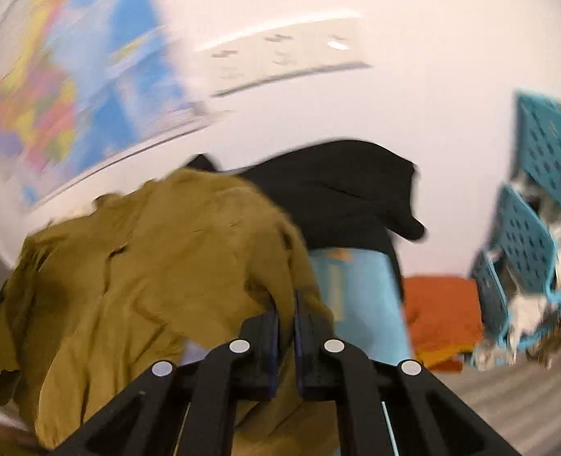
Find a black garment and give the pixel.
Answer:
(346, 187)

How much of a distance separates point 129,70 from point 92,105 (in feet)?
0.415

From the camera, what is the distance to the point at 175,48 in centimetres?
32.0

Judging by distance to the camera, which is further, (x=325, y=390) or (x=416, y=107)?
(x=416, y=107)

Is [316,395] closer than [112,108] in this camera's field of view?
Yes

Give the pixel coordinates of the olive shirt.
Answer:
(152, 265)

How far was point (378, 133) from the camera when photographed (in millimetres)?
417

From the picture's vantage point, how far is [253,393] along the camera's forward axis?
0.063 m

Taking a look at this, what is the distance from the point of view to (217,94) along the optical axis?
389 mm

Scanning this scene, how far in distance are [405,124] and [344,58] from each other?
170mm

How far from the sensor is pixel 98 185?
498mm

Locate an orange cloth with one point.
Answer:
[440,310]

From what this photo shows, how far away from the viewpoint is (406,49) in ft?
1.018

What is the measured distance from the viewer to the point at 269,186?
325 millimetres

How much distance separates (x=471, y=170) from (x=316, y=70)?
420mm

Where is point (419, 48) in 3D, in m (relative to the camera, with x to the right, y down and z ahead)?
(0.243, -0.322, 0.305)

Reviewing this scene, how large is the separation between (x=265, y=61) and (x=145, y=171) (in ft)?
1.127

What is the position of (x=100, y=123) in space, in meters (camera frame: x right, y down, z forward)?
(-0.386, -0.229, 0.399)

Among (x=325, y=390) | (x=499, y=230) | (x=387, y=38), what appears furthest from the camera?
(x=499, y=230)

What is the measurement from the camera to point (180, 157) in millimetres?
469
